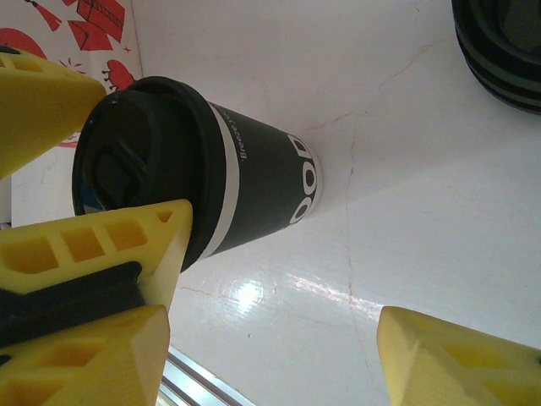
- Checking: how far is the takeout coffee at [254, 181] from my camera right now in inches? Round it.
- 6 inches.
- Depth-wise, pixel [128, 244] or pixel [17, 342]: which comes first?
- Pixel [17, 342].
- Which one is farther, camera-wise: pixel [422, 96] or pixel [432, 332]?
- Pixel [422, 96].
- the depth at pixel [395, 254] in inches? Round it.
- 7 inches.
- What depth would a depth sensor at the camera report for pixel [426, 101] in inches? Round it.
- 7 inches.
- Pixel [405, 131] is how far from the camera in inches? Round it.
- 7 inches.
- Work out how far the takeout coffee at [254, 181] is from pixel [426, 101]. Measure in inches. Round it.
- 4 inches.
- Not the pixel distance, the real one: how far is pixel [422, 96] from pixel [17, 342] in inches? Round it.
- 8 inches.
